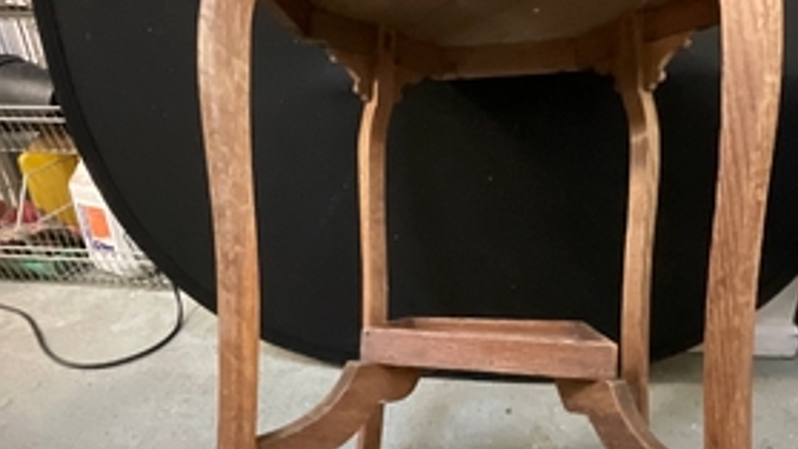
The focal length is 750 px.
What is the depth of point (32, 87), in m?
1.46
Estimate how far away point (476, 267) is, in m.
1.14
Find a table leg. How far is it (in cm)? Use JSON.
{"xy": [733, 350], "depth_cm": 56.7}
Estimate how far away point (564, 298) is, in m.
1.12
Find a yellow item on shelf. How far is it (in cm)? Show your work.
Position in the image: (50, 178)
Endpoints: (41, 135), (64, 224)
Apparent size = sqrt((64 - 41)^2 + (224 - 135)^2) = 92 px
True size: about 18.7 cm
Depth = focal length * true size / apparent size = 750 * 18.7 / 92 = 152.4 cm
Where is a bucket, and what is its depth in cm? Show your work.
Position in the image: (104, 230)
Endpoints: (72, 175), (133, 278)
Apparent size = sqrt((133 - 72)^2 + (278 - 175)^2) = 120 px
True size: about 23.6 cm
Depth = focal length * true size / apparent size = 750 * 23.6 / 120 = 147.5 cm
